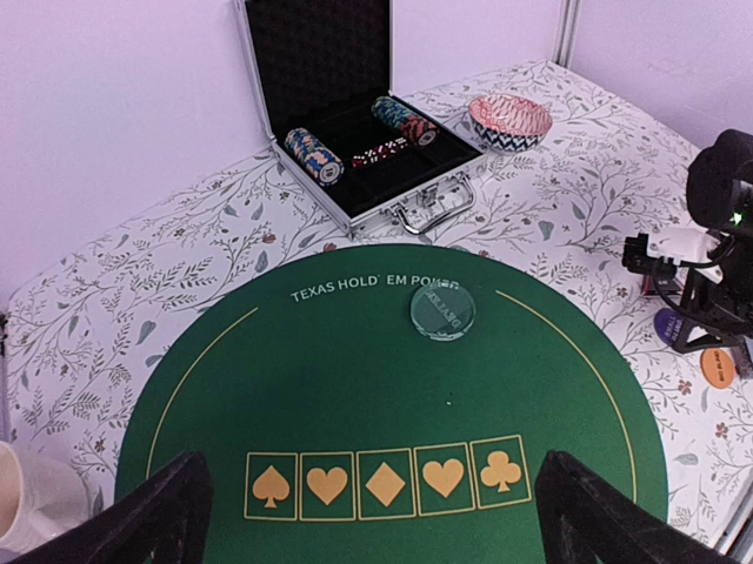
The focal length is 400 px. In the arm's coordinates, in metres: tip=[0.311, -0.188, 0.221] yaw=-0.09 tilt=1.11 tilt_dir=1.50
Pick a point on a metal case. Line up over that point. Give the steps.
Metal case: pixel (419, 205)
Spot straight below the gripper: (387, 522)
Gap right in the picture ~ 0.043 m
Gap up in the picture ~ 0.326 m
Picture right, in the arm's axes = (cos(yaw), sin(yaw)) = (cos(-0.09), sin(-0.09)) = (0.996, -0.090)
Picture up, in the arm's axes = (-sin(yaw), cos(yaw)) = (0.090, 0.996)
Move = gap right * picture right + gap up * picture up = 0.043 * (0.996, -0.090) + 0.326 * (0.090, 0.996) = (0.072, 0.321) m
Goal = tip + move = (0.311, -0.188) + (0.072, 0.321) = (0.383, 0.133) m
Length of the move = sqrt(0.072**2 + 0.321**2) = 0.329 m
Already lined up (within 0.02 m)? 0.329 >= 0.02, so no
